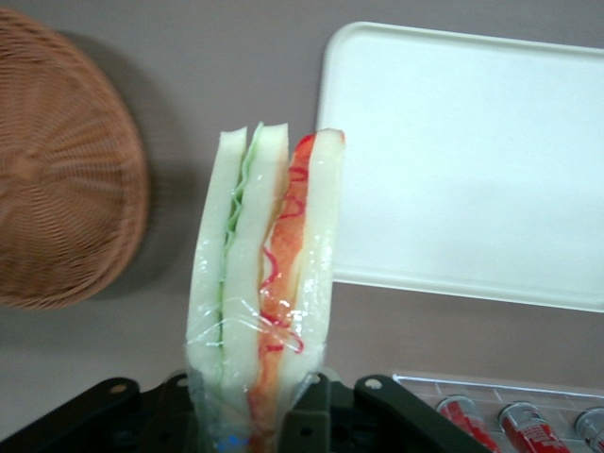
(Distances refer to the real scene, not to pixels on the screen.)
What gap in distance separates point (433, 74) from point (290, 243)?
32.2cm

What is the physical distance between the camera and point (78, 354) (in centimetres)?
47.6

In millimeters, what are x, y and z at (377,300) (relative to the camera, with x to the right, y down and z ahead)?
(87, 82, 436)

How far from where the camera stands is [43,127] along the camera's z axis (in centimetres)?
37.2

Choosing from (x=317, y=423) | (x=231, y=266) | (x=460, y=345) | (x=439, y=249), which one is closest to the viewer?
(x=317, y=423)

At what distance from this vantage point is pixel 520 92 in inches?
14.24

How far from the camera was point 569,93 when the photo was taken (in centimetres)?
36.0

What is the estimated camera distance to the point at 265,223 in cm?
11.7

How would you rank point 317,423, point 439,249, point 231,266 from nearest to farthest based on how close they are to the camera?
point 317,423 < point 231,266 < point 439,249

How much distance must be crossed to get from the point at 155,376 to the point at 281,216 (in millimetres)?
454

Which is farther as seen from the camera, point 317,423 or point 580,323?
point 580,323

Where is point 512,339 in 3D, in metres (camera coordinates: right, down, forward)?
(0.254, 0.132, 0.444)

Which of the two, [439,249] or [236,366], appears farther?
[439,249]

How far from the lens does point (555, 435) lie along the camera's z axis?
431 millimetres

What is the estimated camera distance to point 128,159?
0.34 m

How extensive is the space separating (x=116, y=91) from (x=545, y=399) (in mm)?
626

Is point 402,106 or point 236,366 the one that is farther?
point 402,106

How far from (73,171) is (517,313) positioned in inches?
20.72

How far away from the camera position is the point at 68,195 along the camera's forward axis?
394mm

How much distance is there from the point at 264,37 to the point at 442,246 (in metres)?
0.29

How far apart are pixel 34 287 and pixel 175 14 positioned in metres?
0.33

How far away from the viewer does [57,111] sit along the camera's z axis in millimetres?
368

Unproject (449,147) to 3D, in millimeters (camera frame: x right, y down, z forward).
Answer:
(151, -87, 380)
